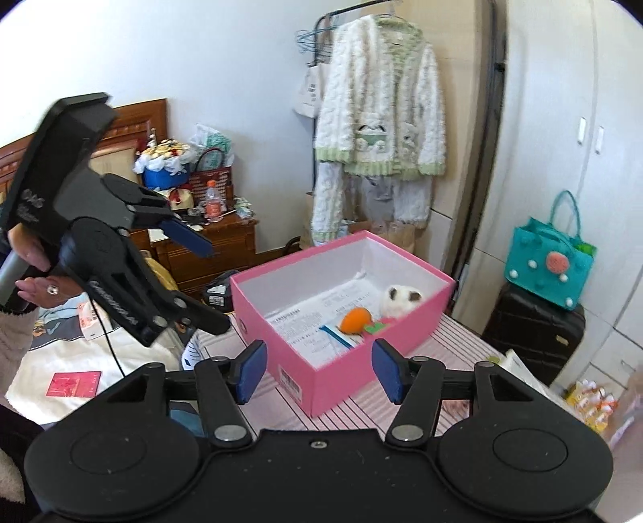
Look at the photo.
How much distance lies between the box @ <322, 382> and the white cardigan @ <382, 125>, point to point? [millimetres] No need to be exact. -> 951 mm
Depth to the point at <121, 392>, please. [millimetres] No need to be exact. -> 67 mm
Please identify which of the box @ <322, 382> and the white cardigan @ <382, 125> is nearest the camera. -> the box
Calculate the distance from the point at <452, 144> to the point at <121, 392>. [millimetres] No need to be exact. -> 1385 mm
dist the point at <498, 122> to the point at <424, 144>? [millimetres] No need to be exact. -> 328 mm
